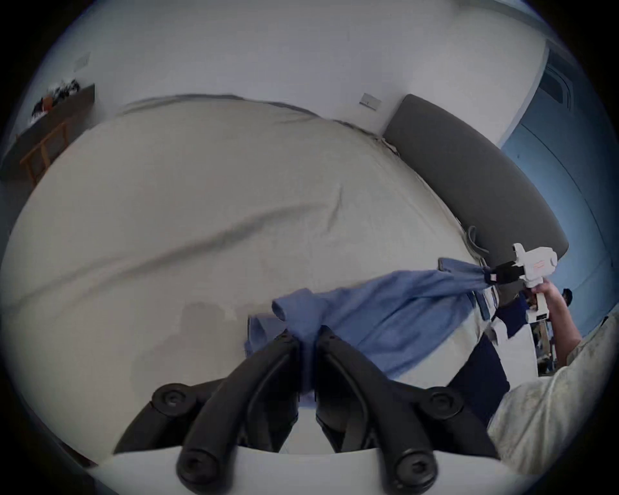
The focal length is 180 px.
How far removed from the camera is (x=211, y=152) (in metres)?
0.392

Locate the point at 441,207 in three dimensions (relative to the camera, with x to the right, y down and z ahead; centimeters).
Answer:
(75.5, -23.5, 85.7)

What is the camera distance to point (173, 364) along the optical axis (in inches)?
5.53

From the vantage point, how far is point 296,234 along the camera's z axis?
328 millimetres

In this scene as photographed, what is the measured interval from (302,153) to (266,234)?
1.255 ft

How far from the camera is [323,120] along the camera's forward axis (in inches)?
40.04

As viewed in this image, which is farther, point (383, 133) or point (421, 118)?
point (383, 133)

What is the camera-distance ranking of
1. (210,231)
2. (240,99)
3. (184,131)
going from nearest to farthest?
(210,231) < (184,131) < (240,99)

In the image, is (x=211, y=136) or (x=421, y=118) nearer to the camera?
(x=211, y=136)

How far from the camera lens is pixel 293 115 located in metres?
0.870

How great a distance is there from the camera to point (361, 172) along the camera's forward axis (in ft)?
2.091

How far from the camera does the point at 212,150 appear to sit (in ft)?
1.311

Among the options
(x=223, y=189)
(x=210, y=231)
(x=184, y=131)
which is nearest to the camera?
(x=210, y=231)

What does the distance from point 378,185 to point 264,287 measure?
1.889ft

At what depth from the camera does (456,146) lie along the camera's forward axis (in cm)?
71.5

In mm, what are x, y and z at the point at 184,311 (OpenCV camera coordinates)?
(-153, 78, 183)

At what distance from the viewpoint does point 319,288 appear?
0.278m

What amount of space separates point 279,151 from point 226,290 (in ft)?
1.479

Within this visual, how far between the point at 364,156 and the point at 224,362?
3.019 ft

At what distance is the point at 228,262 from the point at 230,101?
1018 millimetres

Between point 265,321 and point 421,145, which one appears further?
point 421,145

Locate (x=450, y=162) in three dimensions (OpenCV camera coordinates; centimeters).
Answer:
(81.0, -49.6, 77.7)

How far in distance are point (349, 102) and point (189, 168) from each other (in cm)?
132.0
